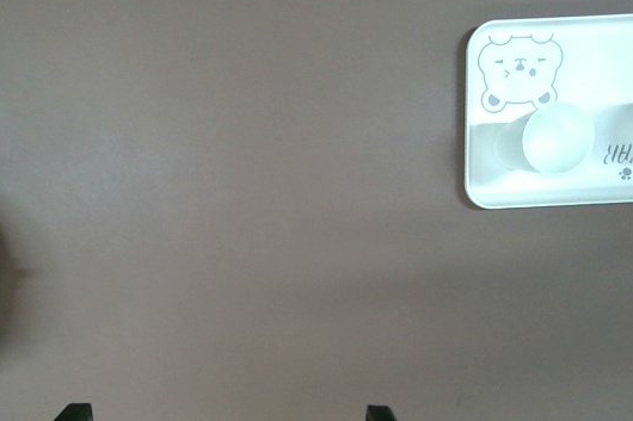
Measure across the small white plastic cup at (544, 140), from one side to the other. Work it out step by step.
Actual span ≈ 7.1 cm
Edge pixels: (544, 106), (544, 173)
Span in pixels = 173 − 106 = 67 px
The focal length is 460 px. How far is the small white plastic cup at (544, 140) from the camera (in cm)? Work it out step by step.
Distance = focal length × actual span / span in pixels = 460 × 7.1 / 67 = 48.7 cm
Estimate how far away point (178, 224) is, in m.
0.58
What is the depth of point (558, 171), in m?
0.51
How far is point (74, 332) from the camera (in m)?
0.60
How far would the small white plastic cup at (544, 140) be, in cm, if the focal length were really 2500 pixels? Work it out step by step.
Distance = focal length × actual span / span in pixels = 2500 × 7.1 / 67 = 264.9 cm
